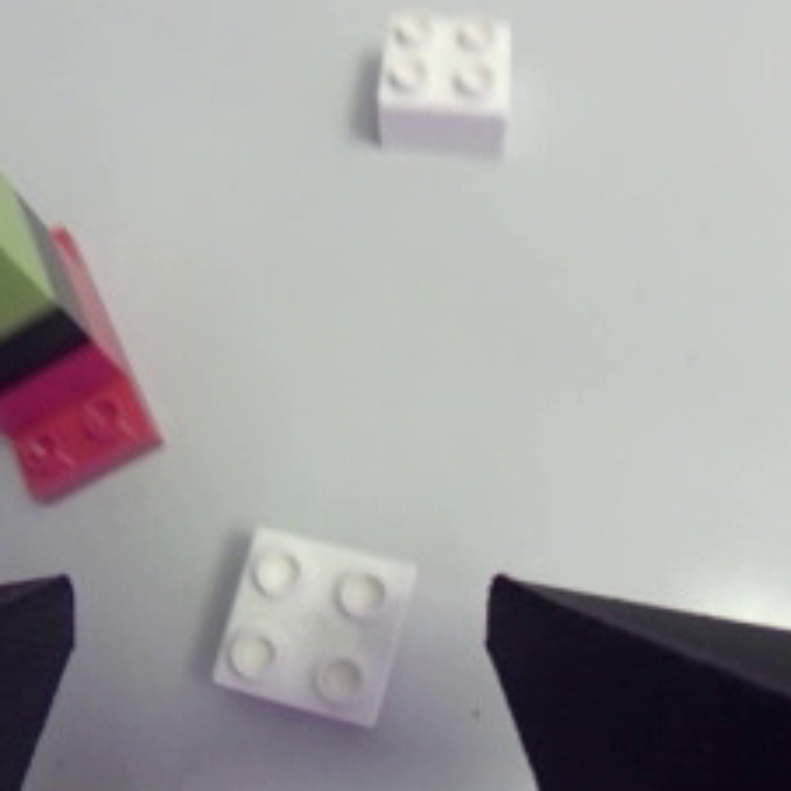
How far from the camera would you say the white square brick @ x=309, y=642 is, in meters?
About 0.142 m.
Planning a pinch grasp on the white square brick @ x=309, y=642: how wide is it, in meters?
About 0.031 m.
